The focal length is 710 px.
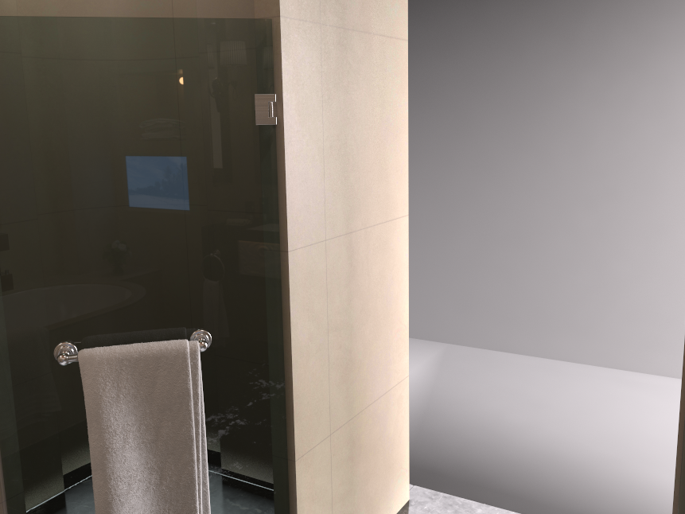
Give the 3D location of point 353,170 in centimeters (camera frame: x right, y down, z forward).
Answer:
(4, -28, 226)

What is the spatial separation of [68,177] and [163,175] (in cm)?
67

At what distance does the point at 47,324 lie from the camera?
177 inches

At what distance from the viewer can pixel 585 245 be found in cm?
427

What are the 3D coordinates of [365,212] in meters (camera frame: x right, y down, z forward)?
(0.08, -0.15, 2.35)

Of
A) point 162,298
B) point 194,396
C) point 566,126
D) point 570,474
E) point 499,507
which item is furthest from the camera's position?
point 162,298

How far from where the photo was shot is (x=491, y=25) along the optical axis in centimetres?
431

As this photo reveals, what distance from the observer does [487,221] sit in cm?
455

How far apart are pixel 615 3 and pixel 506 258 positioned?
1607 mm

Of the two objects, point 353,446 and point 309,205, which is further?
point 353,446

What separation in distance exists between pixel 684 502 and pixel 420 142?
2593mm

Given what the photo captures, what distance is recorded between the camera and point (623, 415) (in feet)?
12.0

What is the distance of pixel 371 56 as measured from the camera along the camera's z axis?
90.8 inches

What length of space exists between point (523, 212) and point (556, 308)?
629 millimetres

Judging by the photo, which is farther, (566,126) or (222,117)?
(222,117)

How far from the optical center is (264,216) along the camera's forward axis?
16.1 ft

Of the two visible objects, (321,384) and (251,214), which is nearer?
(321,384)

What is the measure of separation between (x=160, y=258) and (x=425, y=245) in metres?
1.91

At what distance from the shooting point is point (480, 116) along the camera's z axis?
444 cm

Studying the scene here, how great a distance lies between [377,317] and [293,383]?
539mm

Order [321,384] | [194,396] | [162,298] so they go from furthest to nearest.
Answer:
[162,298]
[321,384]
[194,396]

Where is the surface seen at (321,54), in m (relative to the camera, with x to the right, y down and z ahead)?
(-0.06, -0.59, 2.04)

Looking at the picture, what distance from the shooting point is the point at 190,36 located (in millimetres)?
5278
